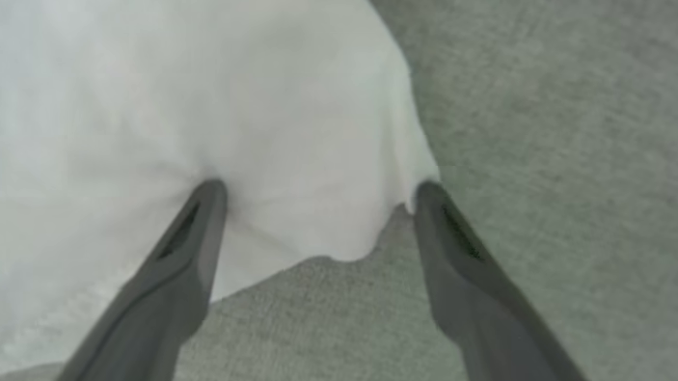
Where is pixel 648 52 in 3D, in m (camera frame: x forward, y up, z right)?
(0.089, 0.026, 0.058)

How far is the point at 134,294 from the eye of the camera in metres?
0.08

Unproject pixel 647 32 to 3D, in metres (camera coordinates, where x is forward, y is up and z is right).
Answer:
(0.087, 0.029, 0.057)

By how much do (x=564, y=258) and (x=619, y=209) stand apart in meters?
0.02

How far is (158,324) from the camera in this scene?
0.07 meters

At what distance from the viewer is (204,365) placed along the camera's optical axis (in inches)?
4.91

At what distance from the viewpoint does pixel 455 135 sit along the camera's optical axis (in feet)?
0.31

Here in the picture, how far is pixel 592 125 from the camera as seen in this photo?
0.10m

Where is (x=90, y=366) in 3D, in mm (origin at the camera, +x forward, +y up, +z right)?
(64, -25, -35)

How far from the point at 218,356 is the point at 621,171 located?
10.6 centimetres

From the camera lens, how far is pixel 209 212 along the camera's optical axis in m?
0.09

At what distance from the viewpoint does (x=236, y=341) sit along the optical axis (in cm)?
12.2

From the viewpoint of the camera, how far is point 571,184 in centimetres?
10.1

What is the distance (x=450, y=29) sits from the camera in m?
0.09

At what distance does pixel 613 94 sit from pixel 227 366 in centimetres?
11.1

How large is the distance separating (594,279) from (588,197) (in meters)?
0.02

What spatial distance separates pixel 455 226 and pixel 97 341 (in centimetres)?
6.4
